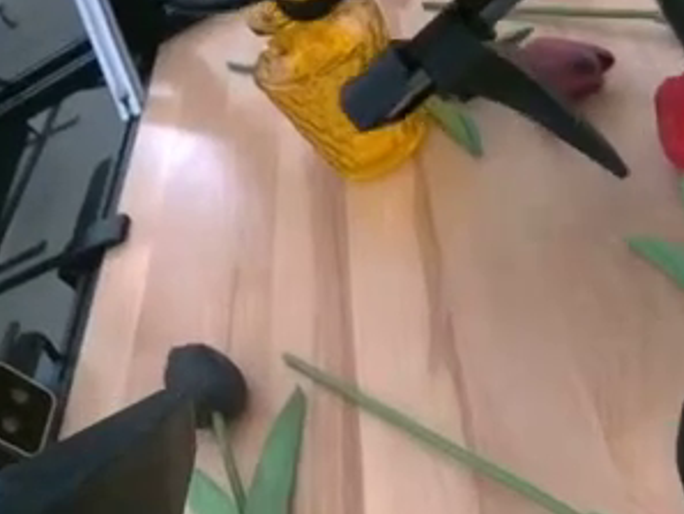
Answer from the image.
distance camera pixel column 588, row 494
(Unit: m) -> 0.239
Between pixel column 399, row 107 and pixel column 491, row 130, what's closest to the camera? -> pixel column 399, row 107
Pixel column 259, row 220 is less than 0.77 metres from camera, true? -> Yes.
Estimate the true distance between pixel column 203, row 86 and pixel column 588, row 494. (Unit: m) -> 0.454
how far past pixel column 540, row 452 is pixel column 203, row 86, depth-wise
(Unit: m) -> 0.336
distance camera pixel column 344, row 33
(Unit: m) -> 0.366
